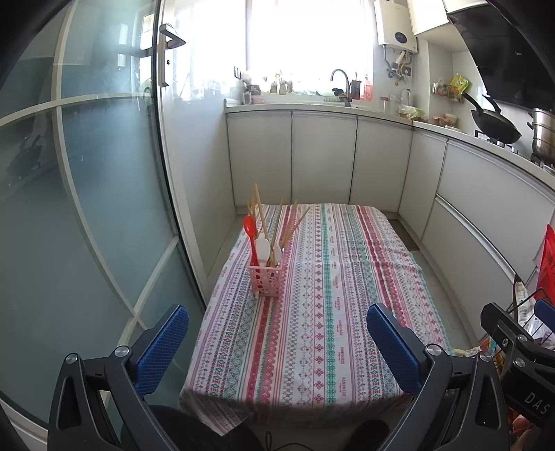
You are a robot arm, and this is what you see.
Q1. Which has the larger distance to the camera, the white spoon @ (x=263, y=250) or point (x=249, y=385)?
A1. white spoon @ (x=263, y=250)

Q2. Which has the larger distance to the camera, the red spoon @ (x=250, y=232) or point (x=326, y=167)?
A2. point (x=326, y=167)

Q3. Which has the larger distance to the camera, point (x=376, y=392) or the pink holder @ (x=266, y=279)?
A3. pink holder @ (x=266, y=279)

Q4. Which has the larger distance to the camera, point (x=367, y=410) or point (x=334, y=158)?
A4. point (x=334, y=158)

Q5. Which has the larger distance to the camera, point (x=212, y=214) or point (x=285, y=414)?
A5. point (x=212, y=214)

